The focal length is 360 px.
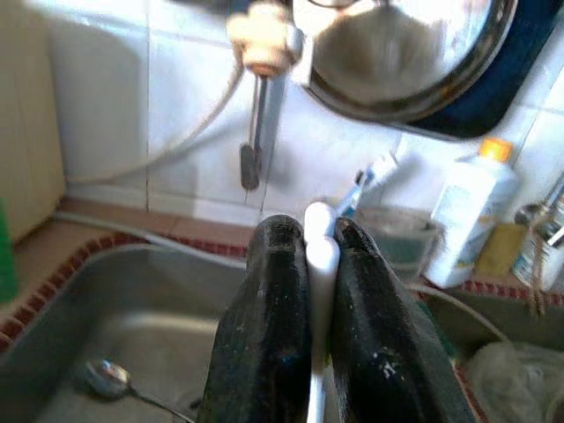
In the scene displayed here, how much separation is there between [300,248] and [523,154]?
0.60m

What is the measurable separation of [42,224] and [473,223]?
591 mm

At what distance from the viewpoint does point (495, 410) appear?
503 millimetres

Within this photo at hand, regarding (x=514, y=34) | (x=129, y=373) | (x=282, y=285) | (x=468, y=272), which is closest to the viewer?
(x=282, y=285)

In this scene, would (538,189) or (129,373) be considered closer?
(129,373)

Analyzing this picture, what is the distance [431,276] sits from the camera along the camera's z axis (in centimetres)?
53.8

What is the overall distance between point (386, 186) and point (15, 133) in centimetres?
49.4

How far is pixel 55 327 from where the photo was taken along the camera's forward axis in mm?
399

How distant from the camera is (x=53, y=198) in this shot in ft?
1.59

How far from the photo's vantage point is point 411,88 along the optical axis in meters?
0.42

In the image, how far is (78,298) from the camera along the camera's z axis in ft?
1.45

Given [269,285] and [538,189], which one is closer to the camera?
[269,285]

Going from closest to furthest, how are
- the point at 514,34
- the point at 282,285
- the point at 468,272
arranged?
the point at 282,285
the point at 514,34
the point at 468,272

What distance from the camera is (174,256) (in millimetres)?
511

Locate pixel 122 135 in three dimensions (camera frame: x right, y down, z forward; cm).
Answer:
(-23.7, -10.8, 51.7)

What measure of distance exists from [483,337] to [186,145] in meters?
0.56

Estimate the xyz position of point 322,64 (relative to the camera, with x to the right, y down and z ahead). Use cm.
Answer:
(4.6, -17.6, 43.2)

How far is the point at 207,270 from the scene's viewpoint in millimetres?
521

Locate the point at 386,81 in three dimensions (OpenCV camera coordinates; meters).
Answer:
(0.123, -0.153, 0.424)

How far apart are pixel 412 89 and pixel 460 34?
72mm

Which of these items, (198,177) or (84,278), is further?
(198,177)

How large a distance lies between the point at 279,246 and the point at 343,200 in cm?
44.0

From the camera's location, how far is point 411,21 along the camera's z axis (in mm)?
390
